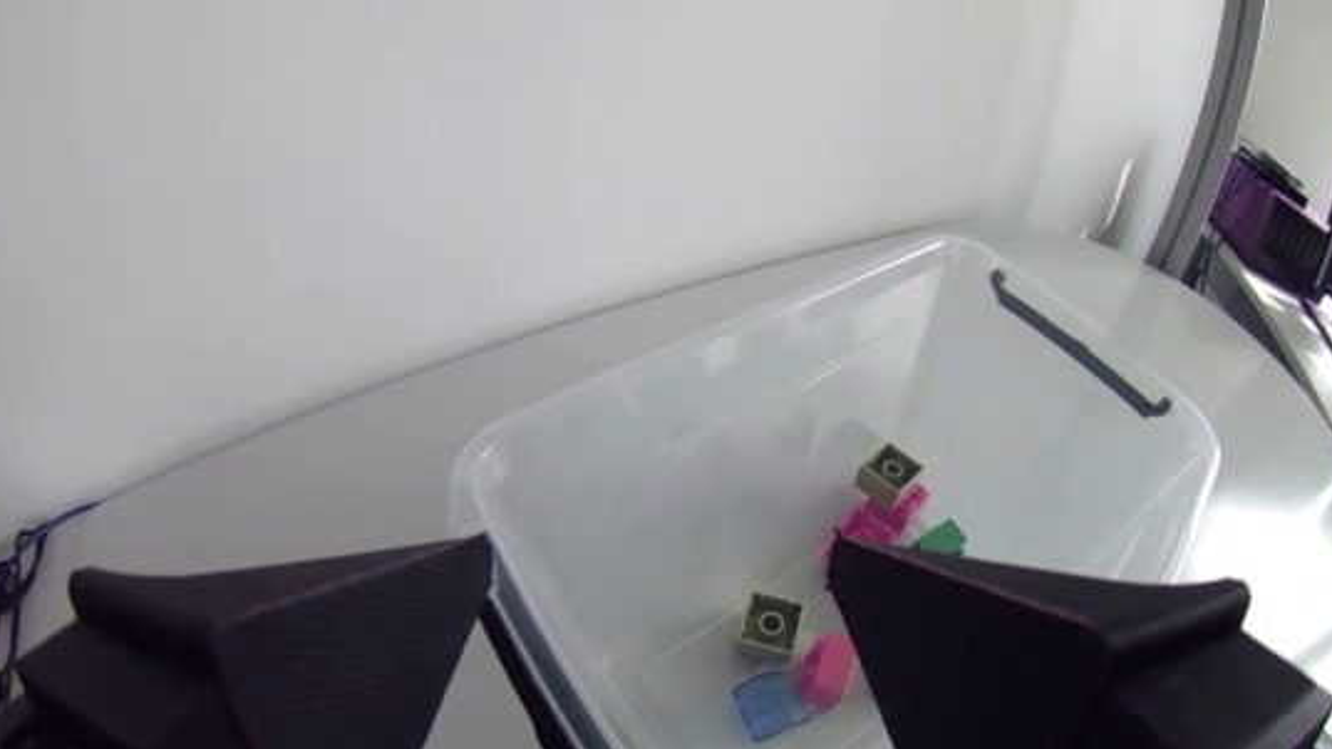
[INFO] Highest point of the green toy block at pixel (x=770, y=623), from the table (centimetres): 2.7
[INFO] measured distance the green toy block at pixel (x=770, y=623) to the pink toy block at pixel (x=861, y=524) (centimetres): 8.8
